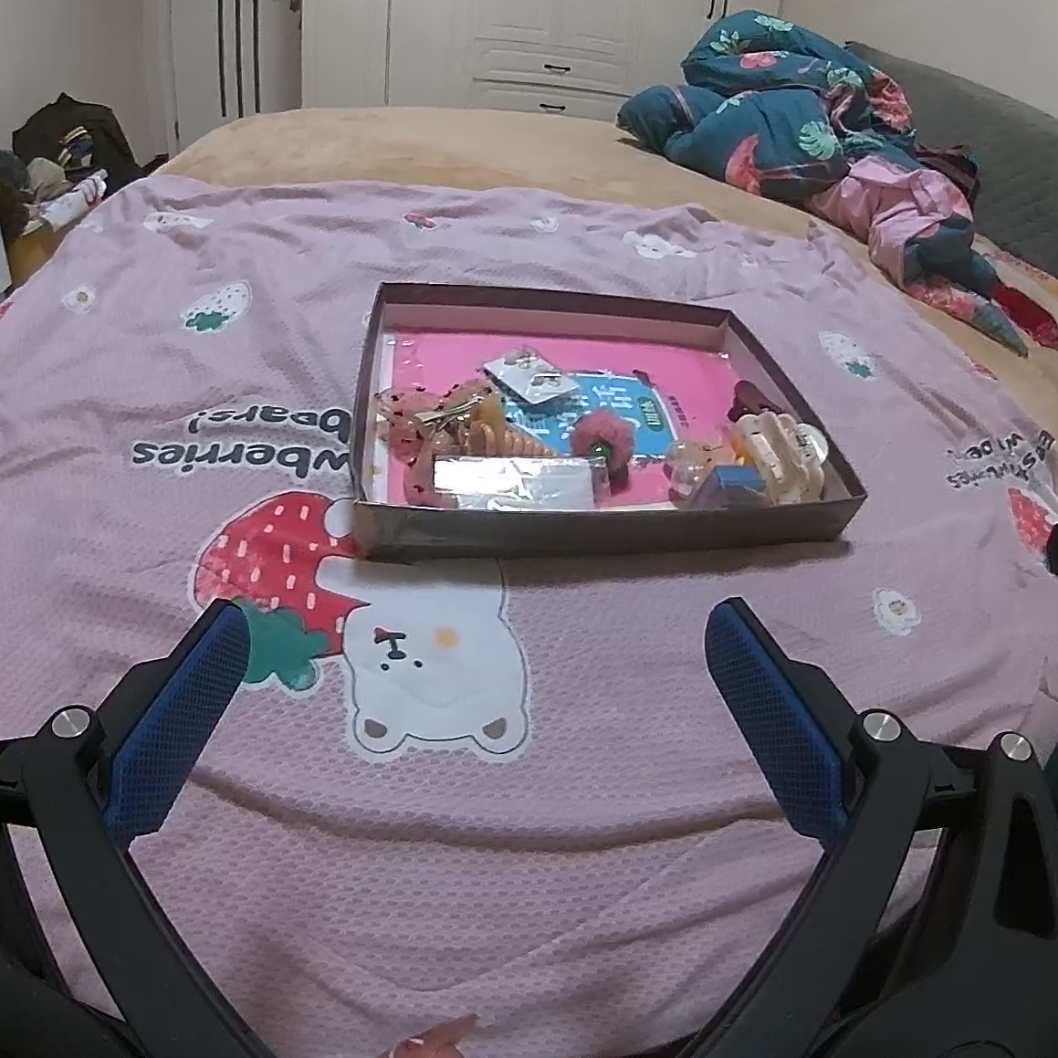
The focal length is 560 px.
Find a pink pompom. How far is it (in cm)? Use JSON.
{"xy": [602, 433], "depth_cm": 31.0}
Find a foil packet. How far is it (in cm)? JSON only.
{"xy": [511, 483], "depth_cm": 28.6}
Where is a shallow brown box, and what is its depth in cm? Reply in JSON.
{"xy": [612, 533], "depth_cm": 27.0}
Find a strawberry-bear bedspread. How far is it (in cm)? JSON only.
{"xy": [109, 437], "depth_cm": 30.5}
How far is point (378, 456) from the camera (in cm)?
32.4
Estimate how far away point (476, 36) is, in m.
2.064
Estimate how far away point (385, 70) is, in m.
2.128
